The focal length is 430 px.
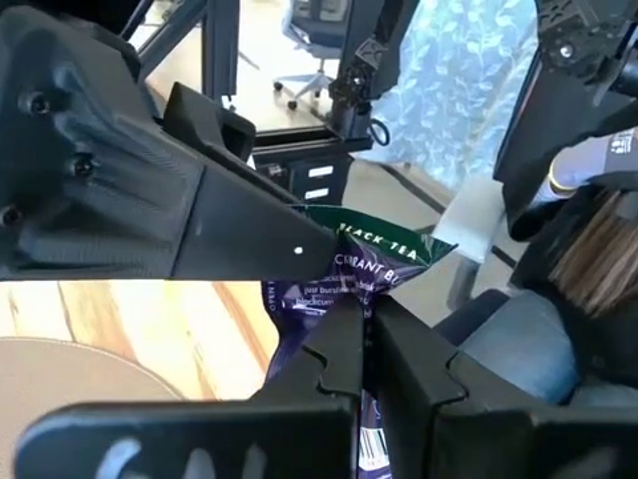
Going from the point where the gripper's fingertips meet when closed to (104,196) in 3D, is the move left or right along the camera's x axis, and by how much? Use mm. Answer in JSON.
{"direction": "left", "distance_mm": 68}

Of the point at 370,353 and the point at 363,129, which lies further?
the point at 363,129

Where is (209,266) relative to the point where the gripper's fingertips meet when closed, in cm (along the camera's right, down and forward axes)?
(-4.2, -1.3, 0.0)

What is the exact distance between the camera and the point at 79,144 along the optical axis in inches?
4.26

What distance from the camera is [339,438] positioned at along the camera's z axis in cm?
3.5

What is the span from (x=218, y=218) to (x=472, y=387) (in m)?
0.07

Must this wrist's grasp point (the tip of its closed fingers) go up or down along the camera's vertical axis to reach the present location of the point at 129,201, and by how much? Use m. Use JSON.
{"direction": "up", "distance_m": 0.030}

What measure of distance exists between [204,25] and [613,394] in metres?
0.81

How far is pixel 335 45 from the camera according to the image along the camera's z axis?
10.747 ft

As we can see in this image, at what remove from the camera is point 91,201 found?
109 mm

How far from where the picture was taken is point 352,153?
29.97 inches

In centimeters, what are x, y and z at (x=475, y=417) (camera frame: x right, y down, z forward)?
(1.8, 2.1, 4.9)

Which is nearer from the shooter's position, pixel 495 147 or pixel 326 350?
pixel 326 350

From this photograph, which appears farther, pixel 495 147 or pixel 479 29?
pixel 495 147

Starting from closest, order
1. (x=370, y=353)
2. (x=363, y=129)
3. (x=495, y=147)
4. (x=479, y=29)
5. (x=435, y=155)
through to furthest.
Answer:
1. (x=370, y=353)
2. (x=363, y=129)
3. (x=479, y=29)
4. (x=495, y=147)
5. (x=435, y=155)

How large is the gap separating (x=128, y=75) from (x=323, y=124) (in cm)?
69.0

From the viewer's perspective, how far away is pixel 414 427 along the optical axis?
0.07 m

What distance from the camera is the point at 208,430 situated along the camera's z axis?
0.114 ft

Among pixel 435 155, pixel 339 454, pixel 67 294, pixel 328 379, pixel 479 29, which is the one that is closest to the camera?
pixel 339 454

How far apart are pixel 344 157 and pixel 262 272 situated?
66.5 cm

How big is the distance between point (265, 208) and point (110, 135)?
0.04m

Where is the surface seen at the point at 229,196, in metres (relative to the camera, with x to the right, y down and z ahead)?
(-0.022, -0.011, 0.106)

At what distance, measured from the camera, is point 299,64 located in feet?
11.63

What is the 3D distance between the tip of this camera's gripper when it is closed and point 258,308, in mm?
337

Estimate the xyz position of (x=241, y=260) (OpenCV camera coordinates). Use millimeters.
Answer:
(-19, 5, 109)

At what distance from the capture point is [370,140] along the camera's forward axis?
77.4 cm

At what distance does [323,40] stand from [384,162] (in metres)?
1.13
